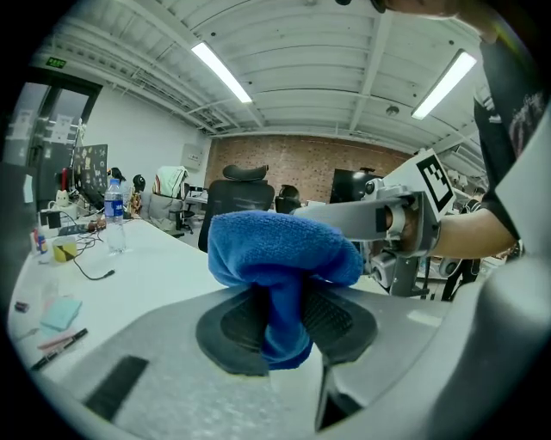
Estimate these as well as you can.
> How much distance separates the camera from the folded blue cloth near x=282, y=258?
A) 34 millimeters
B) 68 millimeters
B
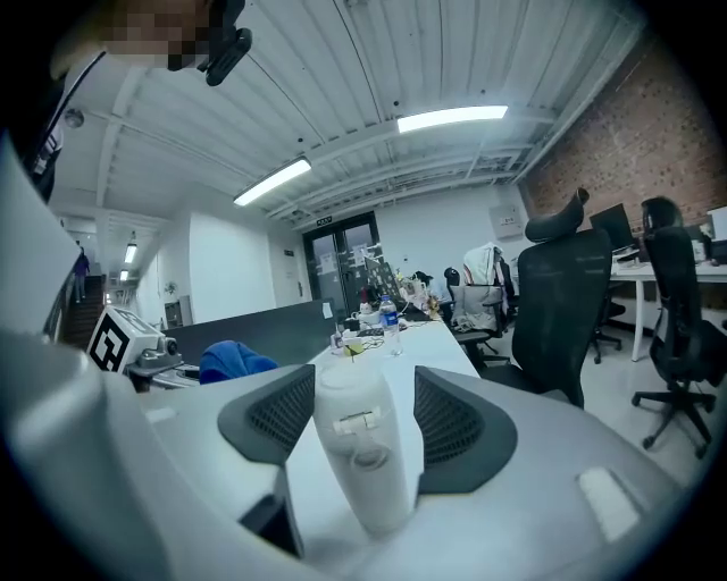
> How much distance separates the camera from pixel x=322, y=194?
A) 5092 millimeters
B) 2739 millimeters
B
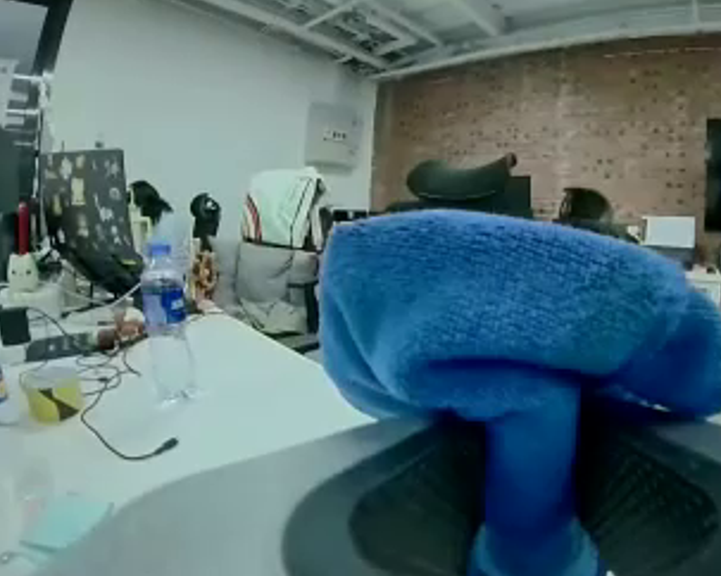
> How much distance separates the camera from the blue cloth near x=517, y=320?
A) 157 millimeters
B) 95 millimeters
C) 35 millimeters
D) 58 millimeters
D
